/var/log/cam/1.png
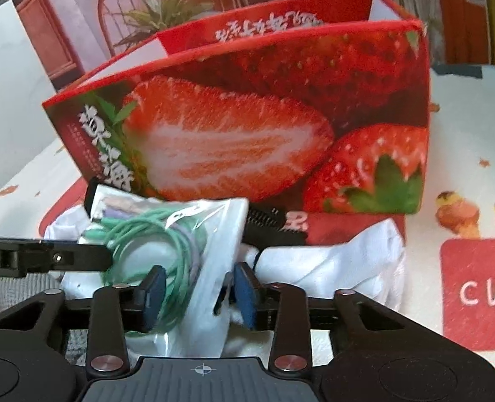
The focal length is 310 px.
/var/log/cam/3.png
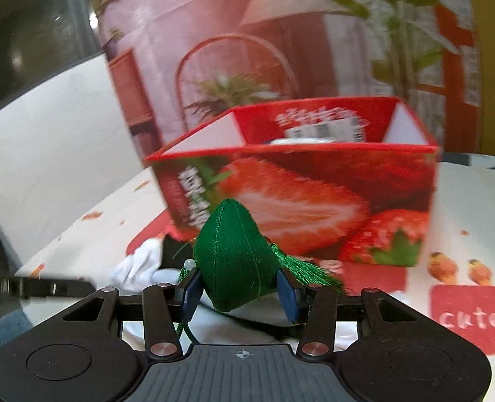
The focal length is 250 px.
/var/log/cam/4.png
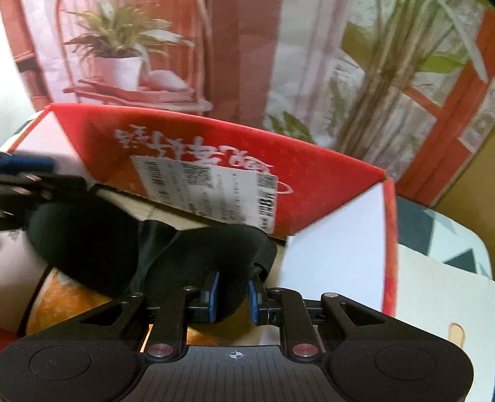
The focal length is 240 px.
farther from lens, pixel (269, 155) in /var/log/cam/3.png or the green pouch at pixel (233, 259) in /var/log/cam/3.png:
pixel (269, 155) in /var/log/cam/3.png
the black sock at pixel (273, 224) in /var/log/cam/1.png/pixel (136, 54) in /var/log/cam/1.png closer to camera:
black sock at pixel (273, 224) in /var/log/cam/1.png
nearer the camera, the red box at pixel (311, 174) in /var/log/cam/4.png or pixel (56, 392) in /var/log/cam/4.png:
pixel (56, 392) in /var/log/cam/4.png
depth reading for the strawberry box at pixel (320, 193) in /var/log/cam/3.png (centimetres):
22.0
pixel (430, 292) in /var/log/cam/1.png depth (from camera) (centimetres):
15.0
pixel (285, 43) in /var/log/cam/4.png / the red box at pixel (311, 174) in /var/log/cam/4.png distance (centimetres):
26.5
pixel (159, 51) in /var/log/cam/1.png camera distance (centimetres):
38.2
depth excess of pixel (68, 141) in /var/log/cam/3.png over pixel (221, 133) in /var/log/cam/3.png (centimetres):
55.4
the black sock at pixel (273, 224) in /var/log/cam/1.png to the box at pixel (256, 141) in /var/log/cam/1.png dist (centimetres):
5.9
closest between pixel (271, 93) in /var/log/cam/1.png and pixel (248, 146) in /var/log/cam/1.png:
pixel (271, 93) in /var/log/cam/1.png
